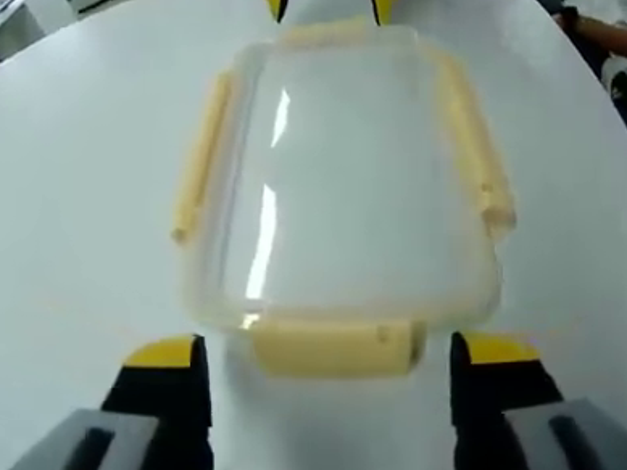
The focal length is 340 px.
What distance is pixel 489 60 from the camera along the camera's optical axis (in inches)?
7.59

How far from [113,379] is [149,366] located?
0.259 feet

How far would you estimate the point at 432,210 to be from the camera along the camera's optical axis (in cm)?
15.0

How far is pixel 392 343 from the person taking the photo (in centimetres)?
12.3

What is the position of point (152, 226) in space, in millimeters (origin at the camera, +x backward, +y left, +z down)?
(-176, 90, -2)

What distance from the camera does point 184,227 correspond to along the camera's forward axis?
0.160 metres

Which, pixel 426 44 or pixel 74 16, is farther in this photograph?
pixel 74 16

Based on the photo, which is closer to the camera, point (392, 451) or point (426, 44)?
point (392, 451)

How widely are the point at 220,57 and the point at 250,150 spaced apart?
11.6 centimetres

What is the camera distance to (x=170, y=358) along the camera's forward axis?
0.096 m

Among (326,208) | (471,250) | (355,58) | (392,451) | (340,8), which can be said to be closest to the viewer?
(392,451)

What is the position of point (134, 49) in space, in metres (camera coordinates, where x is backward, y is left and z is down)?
(-0.282, 0.193, -0.187)

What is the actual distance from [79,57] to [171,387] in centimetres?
43.6

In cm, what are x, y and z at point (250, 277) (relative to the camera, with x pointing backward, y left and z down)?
(-15.1, 2.8, 2.0)

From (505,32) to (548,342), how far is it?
0.232 meters

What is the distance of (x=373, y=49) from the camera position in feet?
0.686

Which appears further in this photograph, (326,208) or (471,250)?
(326,208)

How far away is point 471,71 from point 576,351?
0.182 m

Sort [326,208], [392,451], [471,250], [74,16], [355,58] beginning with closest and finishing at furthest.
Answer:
1. [392,451]
2. [471,250]
3. [326,208]
4. [355,58]
5. [74,16]

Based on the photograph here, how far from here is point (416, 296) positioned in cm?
13.5

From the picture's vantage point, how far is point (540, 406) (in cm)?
6.2

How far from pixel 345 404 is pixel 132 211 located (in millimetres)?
155

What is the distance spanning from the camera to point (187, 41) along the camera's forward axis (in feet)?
0.865
